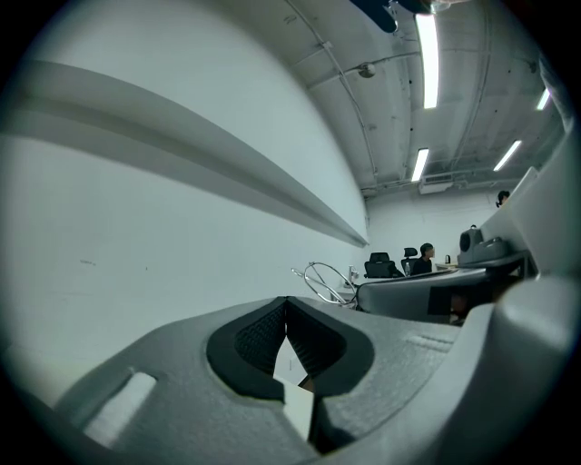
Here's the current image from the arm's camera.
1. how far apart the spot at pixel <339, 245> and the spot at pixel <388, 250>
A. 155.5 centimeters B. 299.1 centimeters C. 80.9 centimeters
B
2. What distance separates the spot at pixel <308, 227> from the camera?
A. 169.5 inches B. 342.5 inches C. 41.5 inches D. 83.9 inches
C
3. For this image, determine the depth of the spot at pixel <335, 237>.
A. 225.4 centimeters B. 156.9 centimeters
B
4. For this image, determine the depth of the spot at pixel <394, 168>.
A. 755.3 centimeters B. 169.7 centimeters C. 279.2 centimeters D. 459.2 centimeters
C
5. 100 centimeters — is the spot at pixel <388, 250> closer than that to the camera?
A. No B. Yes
A
